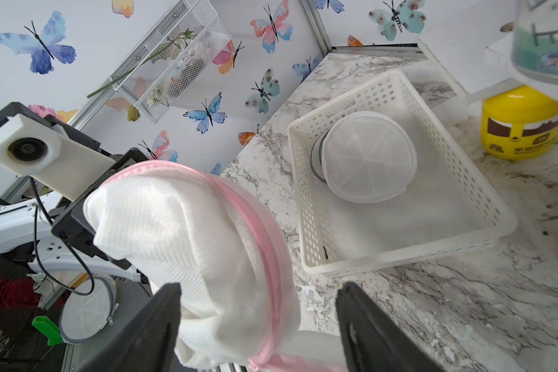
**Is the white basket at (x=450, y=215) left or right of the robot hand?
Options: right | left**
right

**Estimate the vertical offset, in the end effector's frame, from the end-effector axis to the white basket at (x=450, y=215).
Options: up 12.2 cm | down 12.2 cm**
down 12.2 cm

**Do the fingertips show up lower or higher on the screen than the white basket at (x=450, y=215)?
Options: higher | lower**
lower

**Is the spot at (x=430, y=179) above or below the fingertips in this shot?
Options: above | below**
above

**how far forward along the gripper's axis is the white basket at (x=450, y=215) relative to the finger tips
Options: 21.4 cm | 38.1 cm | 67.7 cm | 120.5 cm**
21.4 cm

